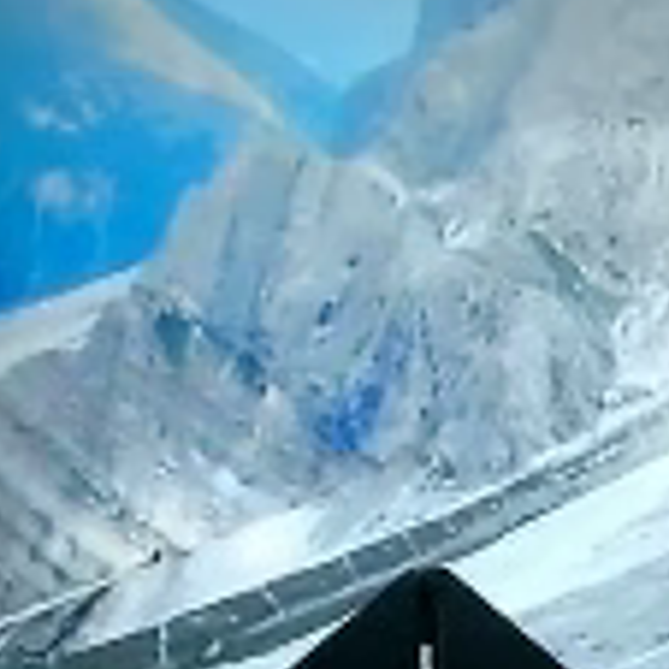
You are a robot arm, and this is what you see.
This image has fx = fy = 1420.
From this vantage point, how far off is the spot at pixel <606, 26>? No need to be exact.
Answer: 399 mm
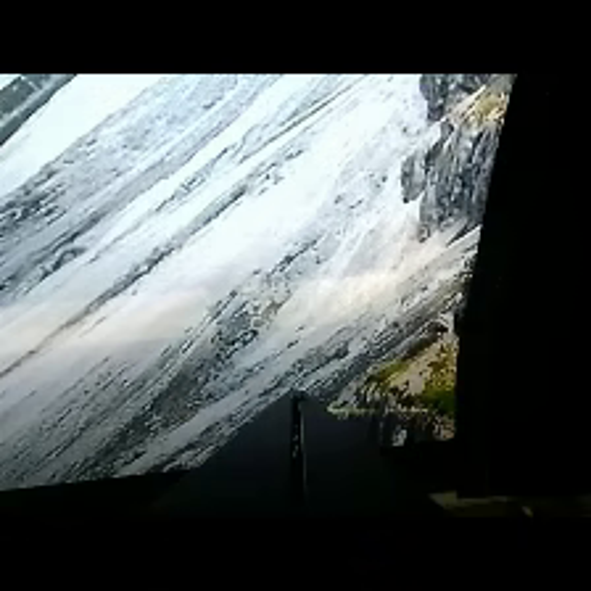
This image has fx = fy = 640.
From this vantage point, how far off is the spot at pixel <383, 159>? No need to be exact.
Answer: 296 mm
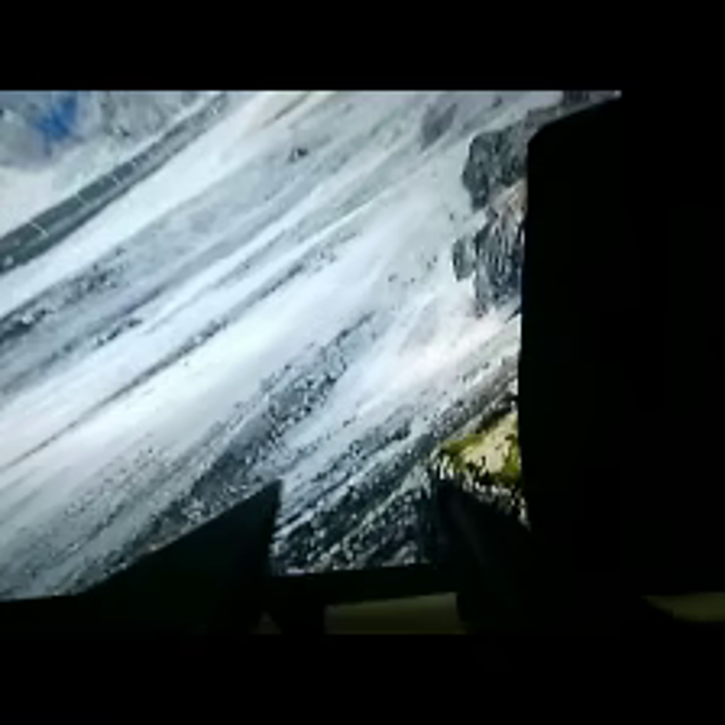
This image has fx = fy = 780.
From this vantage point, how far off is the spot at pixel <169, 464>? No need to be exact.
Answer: 370 mm
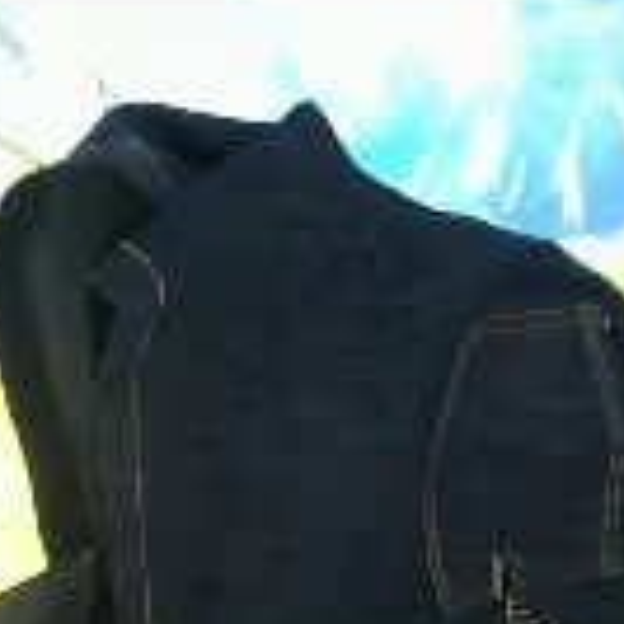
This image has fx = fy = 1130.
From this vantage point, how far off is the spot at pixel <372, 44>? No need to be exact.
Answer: 533 mm
